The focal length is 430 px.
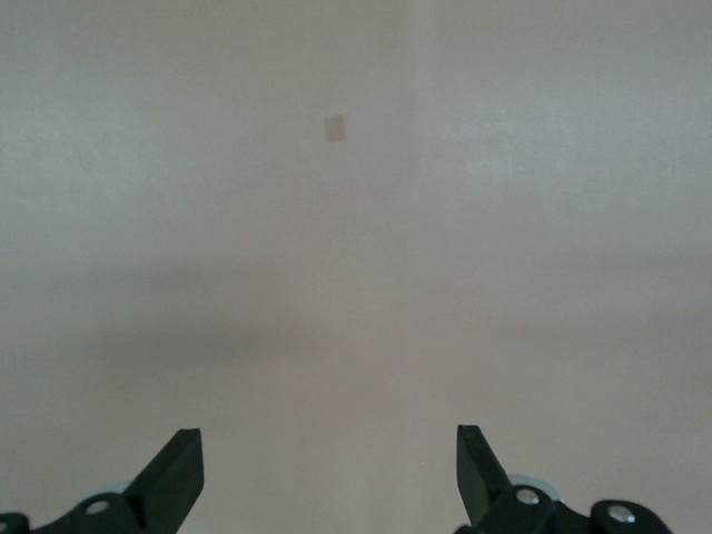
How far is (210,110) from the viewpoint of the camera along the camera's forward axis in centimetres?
51.8

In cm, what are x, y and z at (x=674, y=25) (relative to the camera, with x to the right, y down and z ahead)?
(38.1, -29.8, 51.8)

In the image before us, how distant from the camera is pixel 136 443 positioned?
0.59 m

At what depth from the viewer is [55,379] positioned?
571 mm

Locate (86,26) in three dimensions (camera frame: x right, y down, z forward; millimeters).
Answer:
(-317, -285, 497)

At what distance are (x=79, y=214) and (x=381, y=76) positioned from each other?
1.345 feet

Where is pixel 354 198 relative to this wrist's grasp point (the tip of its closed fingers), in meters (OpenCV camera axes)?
(0.004, -0.154, 0.379)

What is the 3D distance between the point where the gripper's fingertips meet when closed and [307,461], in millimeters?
490

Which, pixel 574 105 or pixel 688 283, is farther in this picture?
pixel 688 283

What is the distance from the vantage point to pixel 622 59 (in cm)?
52.3

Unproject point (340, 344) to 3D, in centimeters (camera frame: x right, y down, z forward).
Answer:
(-2.5, 9.7, 57.6)

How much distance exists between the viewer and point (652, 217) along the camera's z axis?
22.01 inches

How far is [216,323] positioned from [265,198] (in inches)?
6.92

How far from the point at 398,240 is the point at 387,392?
0.21 meters

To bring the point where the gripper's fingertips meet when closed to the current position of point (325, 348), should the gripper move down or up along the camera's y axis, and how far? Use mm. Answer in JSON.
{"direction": "down", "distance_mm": 41}

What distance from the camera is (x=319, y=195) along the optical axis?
0.54 m

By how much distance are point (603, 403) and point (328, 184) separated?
19.20 inches

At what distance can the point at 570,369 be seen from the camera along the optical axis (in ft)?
1.95

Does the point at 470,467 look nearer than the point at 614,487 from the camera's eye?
Yes

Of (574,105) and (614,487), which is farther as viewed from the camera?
(614,487)

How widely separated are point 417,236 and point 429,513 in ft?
1.33

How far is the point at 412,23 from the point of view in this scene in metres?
0.51

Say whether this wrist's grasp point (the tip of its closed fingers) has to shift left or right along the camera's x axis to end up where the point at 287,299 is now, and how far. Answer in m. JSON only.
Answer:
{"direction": "left", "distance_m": 0.083}

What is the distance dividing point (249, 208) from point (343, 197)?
11.8 cm

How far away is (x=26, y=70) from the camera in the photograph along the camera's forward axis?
1.650 feet

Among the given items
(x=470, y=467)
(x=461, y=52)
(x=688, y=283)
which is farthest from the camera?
(x=688, y=283)

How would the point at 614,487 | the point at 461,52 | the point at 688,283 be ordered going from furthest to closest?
the point at 614,487 → the point at 688,283 → the point at 461,52
